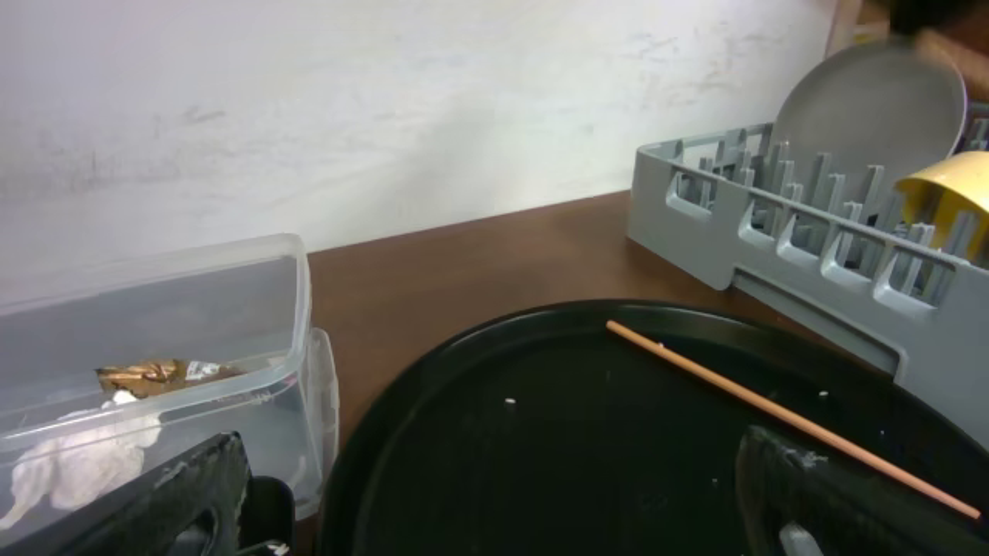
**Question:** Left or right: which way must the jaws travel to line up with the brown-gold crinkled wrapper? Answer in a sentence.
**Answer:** The lateral correction needed for the brown-gold crinkled wrapper is to the left.

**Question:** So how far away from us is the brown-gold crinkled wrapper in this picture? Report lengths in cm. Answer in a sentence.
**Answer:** The brown-gold crinkled wrapper has a depth from the camera of 37.0 cm.

